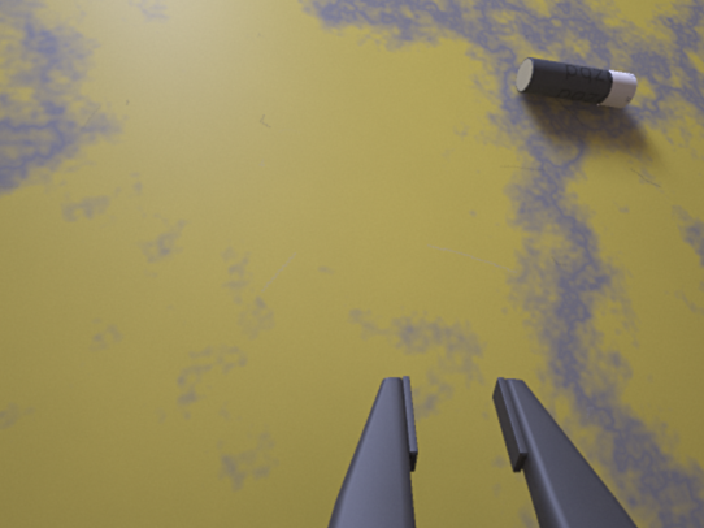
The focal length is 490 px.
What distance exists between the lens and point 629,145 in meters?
0.217

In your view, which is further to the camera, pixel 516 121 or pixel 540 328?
pixel 516 121

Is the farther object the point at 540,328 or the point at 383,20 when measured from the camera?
the point at 383,20

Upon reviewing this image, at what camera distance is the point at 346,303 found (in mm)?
162

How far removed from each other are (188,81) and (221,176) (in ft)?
0.138

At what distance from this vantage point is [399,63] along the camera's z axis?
0.208 m

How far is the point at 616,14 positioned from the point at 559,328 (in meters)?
0.179

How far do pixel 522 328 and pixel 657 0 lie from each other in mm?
214

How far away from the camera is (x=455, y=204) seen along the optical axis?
0.609 ft

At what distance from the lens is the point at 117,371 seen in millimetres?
140

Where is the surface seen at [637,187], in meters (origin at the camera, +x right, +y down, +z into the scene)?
(0.122, -0.032, 0.208)

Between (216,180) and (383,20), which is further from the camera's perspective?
(383,20)

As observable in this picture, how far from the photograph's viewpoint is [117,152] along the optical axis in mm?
167

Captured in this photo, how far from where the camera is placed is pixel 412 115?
0.652 feet

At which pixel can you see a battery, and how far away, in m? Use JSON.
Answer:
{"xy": [576, 82], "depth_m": 0.207}

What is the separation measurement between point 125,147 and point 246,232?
0.166 ft

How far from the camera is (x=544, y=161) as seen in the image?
0.203m

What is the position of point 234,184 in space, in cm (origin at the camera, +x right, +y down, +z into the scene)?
(-4.1, -2.8, 17.1)
